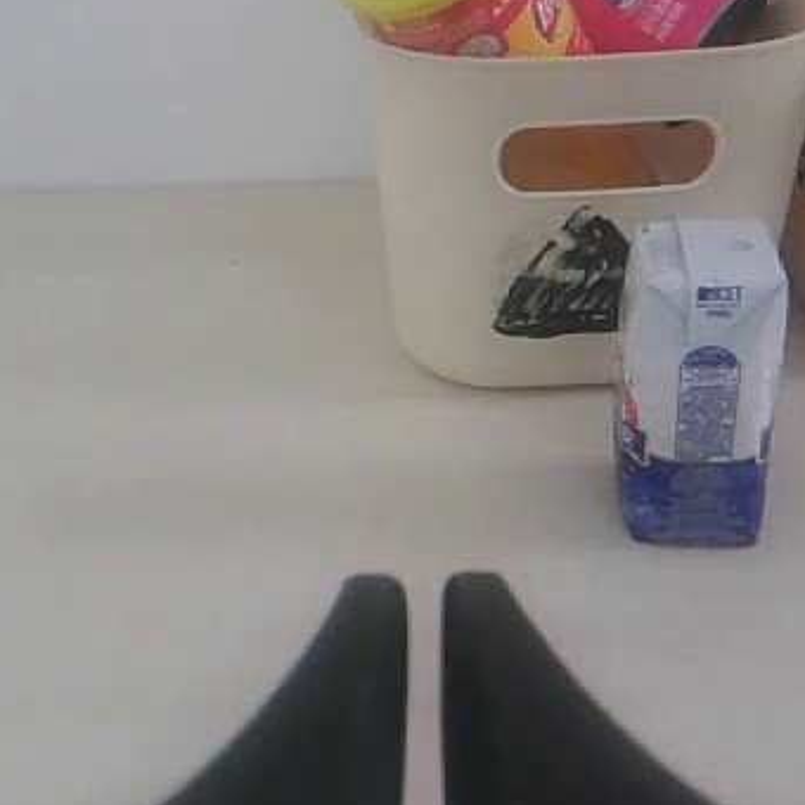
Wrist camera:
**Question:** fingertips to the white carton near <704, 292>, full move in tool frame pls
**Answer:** 8.0 cm to the right, 2.3 cm down, 23.3 cm forward

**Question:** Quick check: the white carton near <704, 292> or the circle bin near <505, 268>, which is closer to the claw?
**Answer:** the white carton

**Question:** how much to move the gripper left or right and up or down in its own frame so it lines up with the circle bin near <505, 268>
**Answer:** 2.8 cm to the right, 4.2 cm down

